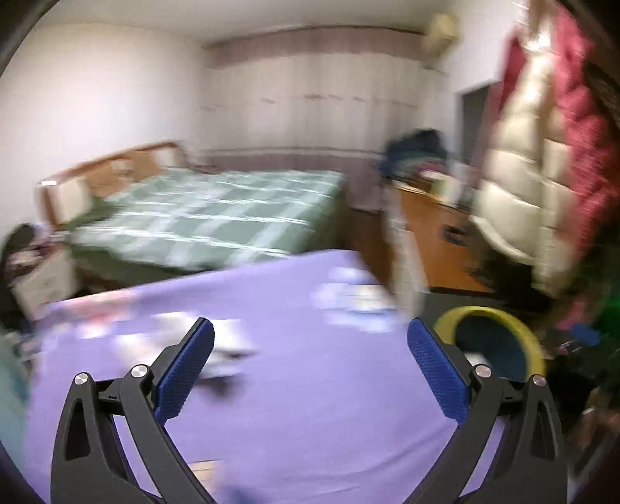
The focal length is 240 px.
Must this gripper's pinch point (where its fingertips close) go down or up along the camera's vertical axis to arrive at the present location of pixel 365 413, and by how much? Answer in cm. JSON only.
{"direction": "down", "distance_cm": 12.7}

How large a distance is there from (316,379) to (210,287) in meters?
0.221

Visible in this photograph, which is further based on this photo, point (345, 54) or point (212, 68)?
point (212, 68)

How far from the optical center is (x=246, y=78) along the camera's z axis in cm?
252.7

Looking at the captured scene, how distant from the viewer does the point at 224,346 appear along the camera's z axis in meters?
0.279

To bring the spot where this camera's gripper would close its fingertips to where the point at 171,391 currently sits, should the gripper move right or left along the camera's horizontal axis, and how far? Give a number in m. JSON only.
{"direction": "left", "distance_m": 0.047}

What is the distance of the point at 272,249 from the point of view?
2.738 ft

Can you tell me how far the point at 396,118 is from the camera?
7.928 feet

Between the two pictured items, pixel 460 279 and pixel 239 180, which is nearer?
pixel 460 279

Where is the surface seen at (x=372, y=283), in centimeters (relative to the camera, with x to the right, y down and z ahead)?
(10.8, 4.7, 38.1)

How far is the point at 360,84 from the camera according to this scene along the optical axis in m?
2.309

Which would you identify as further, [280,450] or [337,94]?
[337,94]

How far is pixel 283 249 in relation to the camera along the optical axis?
33.63 inches

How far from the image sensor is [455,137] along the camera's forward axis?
1.813 metres

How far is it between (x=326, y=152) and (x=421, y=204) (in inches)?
69.16

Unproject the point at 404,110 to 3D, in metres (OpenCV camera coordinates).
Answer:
(1.188, -1.768, 2.339)

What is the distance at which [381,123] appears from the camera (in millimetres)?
2487

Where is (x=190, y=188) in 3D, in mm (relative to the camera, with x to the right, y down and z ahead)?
(-1013, -584, 1842)

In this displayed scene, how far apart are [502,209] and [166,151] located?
10.345ft

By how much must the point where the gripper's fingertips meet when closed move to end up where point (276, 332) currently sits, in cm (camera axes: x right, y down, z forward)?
(-4.1, 6.7, 17.2)

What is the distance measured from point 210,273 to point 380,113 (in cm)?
290.0

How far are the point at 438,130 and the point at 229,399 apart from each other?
2.984 metres

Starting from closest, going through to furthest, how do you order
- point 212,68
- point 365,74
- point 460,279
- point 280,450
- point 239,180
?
1. point 280,450
2. point 460,279
3. point 239,180
4. point 365,74
5. point 212,68

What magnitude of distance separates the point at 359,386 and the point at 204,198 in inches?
62.68

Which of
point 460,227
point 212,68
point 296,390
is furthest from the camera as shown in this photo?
point 212,68

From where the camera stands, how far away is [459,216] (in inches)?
49.48

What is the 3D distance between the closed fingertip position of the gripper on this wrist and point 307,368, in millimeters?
157
